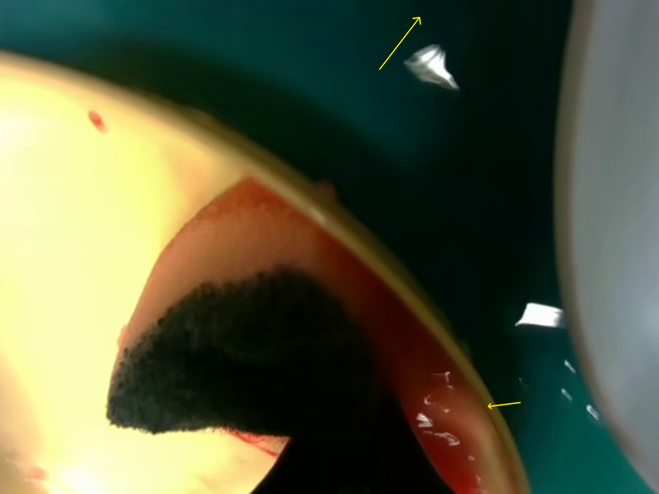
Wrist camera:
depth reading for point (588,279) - 7.2 centimeters.
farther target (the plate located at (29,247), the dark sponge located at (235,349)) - The plate.
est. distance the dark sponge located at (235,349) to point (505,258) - 5.0 centimeters.
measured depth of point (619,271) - 7.0 centimeters.
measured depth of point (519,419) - 9.3 centimeters.
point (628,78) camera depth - 5.9 centimeters.
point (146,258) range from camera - 9.9 centimeters.
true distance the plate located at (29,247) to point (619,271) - 12.5 centimeters.
